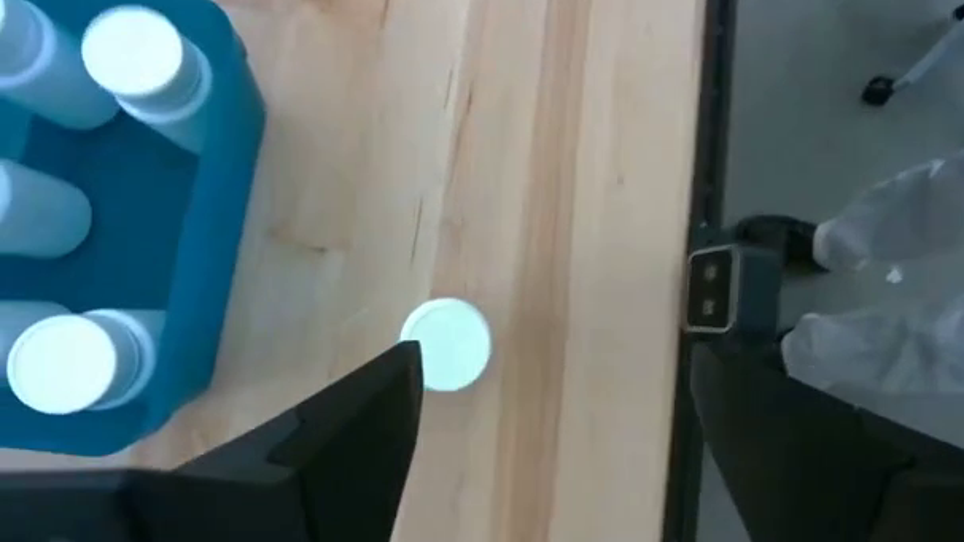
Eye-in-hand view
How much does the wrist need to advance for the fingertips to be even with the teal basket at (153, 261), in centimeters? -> Still 14.4 cm.
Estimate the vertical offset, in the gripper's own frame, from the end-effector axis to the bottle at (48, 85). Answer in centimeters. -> Move the gripper 5.8 cm up.
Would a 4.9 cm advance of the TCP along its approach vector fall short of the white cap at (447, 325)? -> Yes
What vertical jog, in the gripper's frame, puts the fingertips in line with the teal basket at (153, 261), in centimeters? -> You'd move 2.4 cm down.
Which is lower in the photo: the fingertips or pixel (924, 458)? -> In the photo, pixel (924, 458) appears lower than the fingertips.
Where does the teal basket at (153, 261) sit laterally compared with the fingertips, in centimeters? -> About 18.9 cm left.
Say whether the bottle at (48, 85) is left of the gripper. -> Yes
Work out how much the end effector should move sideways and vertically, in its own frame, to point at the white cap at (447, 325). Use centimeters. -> It's 3.7 cm left and 3.4 cm down.
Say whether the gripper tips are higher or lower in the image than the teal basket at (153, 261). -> In the image, the gripper tips appear lower than the teal basket at (153, 261).
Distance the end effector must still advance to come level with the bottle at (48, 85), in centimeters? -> 13.3 cm forward.
